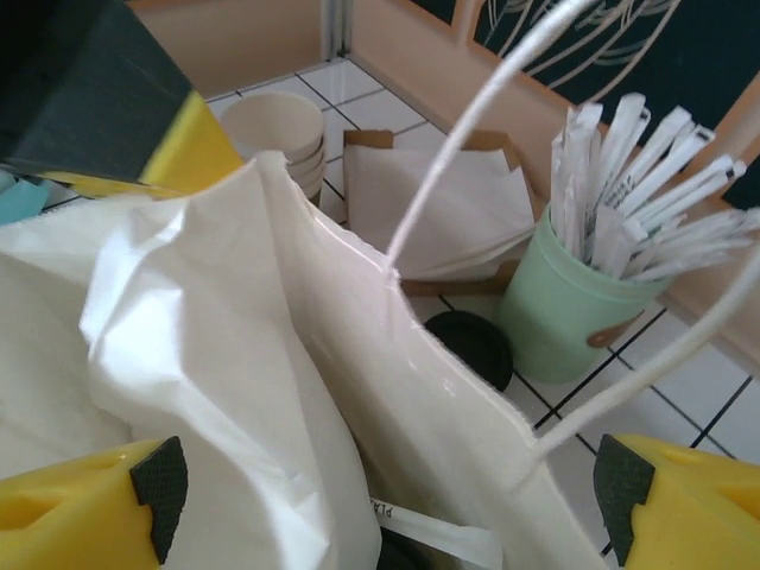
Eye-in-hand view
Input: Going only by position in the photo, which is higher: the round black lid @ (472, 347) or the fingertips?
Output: The round black lid @ (472, 347).
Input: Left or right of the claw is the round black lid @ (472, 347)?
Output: Right.
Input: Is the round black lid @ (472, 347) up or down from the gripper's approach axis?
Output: Down.
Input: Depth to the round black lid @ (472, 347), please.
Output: ~438 mm.
